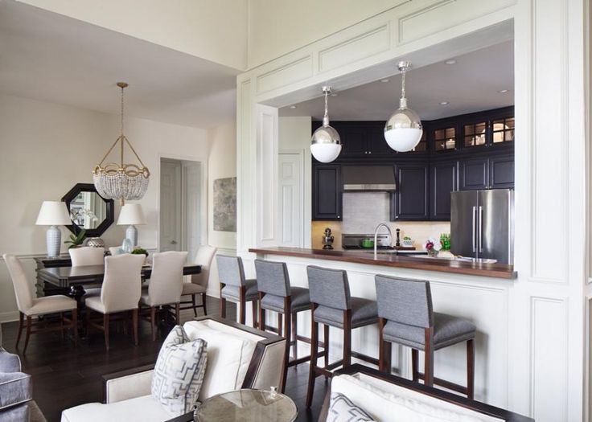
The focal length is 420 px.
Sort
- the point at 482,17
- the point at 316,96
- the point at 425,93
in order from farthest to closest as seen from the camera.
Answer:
the point at 425,93
the point at 316,96
the point at 482,17

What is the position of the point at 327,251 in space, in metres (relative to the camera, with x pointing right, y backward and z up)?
(0.29, -3.84, -0.37)

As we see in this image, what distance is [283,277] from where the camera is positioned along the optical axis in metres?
3.27

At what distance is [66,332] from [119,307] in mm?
1008

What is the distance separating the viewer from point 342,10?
347cm

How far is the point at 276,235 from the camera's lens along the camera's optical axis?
454cm

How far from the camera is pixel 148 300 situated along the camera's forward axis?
4707 millimetres

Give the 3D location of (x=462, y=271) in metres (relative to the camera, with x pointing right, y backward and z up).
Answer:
(1.03, -2.61, -0.37)

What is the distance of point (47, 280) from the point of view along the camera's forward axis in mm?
4516

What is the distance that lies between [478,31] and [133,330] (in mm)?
4234

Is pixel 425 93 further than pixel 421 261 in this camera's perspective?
Yes

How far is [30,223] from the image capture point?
561 centimetres

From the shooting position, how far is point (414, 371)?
8.78ft

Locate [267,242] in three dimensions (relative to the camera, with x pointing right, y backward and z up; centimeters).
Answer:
(-30, -446, -33)

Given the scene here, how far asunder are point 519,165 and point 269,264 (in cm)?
189

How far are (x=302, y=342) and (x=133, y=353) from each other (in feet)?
5.51

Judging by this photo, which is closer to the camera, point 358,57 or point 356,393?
point 356,393

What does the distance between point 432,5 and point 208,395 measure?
2.77 meters

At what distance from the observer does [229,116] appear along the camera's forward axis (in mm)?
6523

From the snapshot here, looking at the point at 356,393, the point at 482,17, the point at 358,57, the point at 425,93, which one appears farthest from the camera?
the point at 425,93

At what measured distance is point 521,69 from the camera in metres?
2.39

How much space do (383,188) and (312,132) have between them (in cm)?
139

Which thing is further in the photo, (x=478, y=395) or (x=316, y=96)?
(x=316, y=96)
